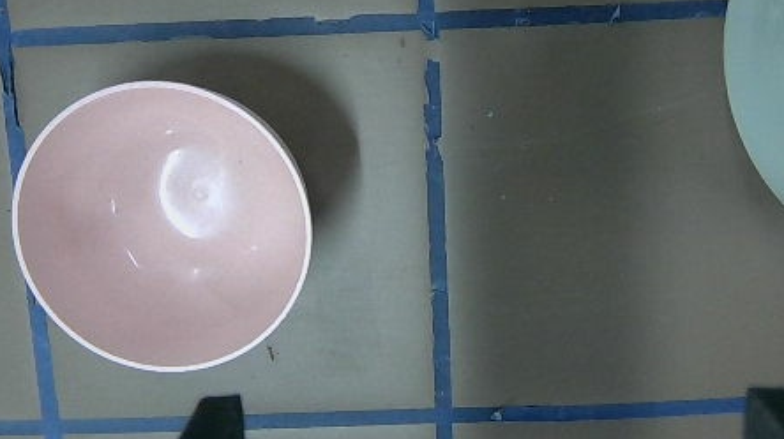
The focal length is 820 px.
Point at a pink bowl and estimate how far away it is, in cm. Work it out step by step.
Pixel: (163, 210)
Edges: (161, 81), (161, 371)
Size in the image = 371 − 81 = 290 px
Actual size ≈ 14.7 cm
Distance from the camera = focal length × actual size / size in the image = 820 × 14.7 / 290 = 41.6 cm
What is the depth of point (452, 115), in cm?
46.2
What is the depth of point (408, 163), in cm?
46.7
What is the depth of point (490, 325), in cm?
48.2
